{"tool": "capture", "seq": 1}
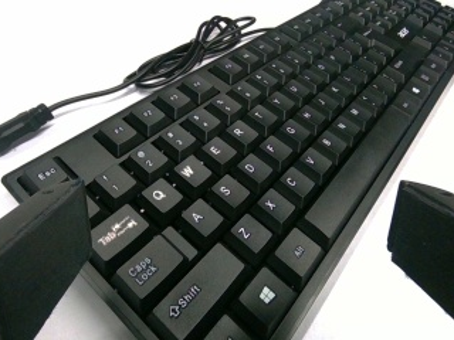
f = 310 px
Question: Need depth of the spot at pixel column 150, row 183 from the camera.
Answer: Roughly 13.8 centimeters.

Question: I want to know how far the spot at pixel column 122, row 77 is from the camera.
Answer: Roughly 20.7 centimeters.

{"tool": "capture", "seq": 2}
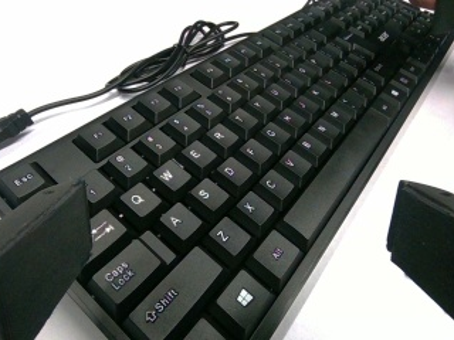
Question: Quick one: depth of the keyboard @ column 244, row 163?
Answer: Roughly 16.1 centimeters.

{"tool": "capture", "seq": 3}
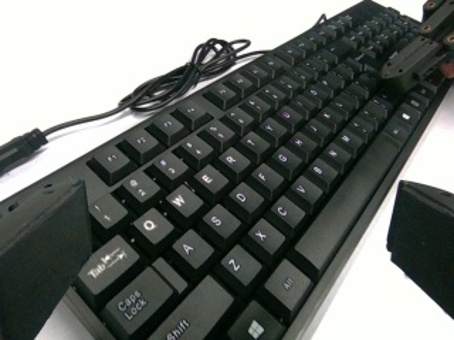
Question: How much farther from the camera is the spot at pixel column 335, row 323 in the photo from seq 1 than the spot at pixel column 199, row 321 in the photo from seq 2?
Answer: 2.3 centimeters.

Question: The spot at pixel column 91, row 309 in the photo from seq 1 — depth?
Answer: Roughly 11.8 centimeters.

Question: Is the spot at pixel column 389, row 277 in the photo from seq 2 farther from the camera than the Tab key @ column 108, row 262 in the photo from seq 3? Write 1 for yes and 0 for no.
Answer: 1

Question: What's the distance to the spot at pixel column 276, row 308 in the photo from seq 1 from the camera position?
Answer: Roughly 11.4 centimeters.

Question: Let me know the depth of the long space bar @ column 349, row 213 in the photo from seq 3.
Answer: Roughly 16.2 centimeters.

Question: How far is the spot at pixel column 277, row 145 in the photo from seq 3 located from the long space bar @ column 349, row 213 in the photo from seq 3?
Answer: Roughly 5.4 centimeters.

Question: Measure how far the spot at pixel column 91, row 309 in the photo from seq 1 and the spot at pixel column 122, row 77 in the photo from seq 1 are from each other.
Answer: Roughly 14.9 centimeters.

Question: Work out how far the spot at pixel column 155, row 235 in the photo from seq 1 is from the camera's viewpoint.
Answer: Roughly 12.5 centimeters.

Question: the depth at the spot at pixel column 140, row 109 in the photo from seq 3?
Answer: Roughly 19.9 centimeters.

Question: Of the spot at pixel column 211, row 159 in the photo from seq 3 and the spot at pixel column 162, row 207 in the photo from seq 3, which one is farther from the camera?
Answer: The spot at pixel column 211, row 159 in the photo from seq 3.

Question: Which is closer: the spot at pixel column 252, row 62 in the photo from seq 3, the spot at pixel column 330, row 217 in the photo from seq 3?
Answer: The spot at pixel column 330, row 217 in the photo from seq 3.

